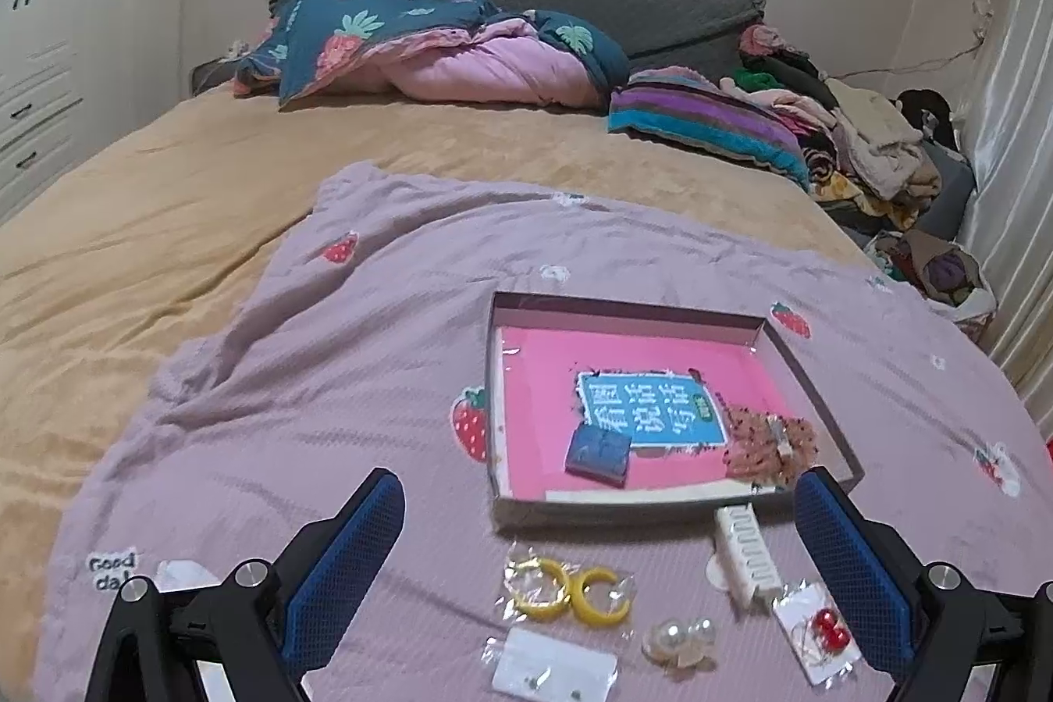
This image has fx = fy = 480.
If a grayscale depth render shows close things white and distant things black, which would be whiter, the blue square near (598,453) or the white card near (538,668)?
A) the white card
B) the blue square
A
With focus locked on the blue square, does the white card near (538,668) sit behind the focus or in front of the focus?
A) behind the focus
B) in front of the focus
B
